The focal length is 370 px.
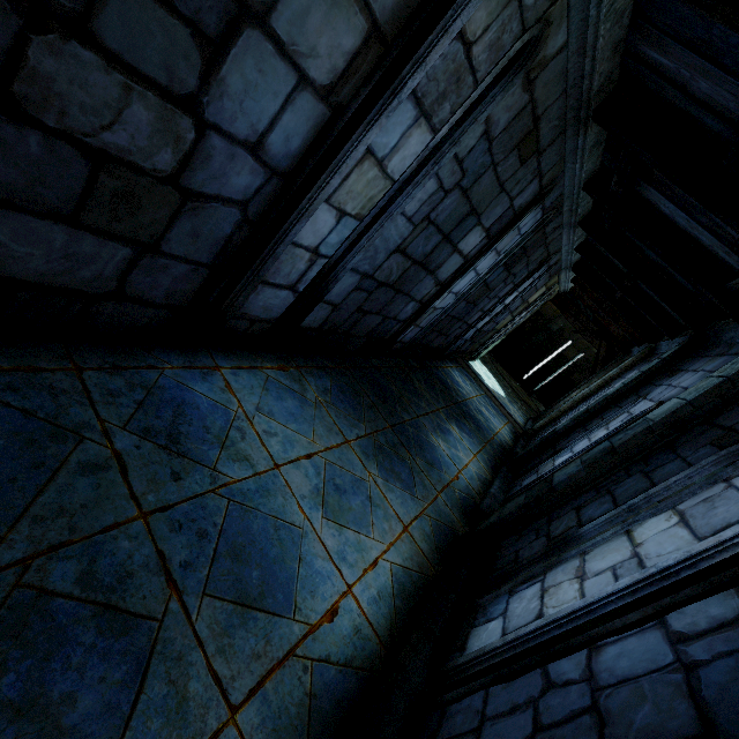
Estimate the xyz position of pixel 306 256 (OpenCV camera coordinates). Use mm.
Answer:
(-570, -1019, 3346)

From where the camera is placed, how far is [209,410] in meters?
2.89

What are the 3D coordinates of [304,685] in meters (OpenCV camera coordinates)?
(-0.36, 1.74, 2.03)

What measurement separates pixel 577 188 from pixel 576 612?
237 inches

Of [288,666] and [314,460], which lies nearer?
[288,666]

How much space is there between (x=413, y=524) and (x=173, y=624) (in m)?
2.51

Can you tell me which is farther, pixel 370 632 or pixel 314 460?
pixel 314 460

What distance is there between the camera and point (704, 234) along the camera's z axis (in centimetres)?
466

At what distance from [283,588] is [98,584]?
1.02 metres

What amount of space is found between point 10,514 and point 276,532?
4.64ft

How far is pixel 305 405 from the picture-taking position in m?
3.88

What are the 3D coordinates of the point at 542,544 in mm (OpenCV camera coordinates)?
(1510, 1530, 3232)

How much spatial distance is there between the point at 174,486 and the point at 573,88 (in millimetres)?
5008

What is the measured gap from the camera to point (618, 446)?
12.0ft

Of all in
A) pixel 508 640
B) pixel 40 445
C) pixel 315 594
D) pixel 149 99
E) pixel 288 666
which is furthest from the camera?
pixel 315 594

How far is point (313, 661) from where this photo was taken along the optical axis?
2.16 meters

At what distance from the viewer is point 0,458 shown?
1.75 metres

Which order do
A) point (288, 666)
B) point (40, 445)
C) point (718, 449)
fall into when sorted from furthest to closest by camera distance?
point (718, 449) > point (288, 666) > point (40, 445)

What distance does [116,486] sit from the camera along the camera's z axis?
203 centimetres

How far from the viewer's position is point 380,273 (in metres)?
4.41

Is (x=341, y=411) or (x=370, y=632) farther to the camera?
(x=341, y=411)

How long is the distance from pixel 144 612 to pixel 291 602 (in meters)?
0.86

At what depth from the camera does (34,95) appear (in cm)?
150
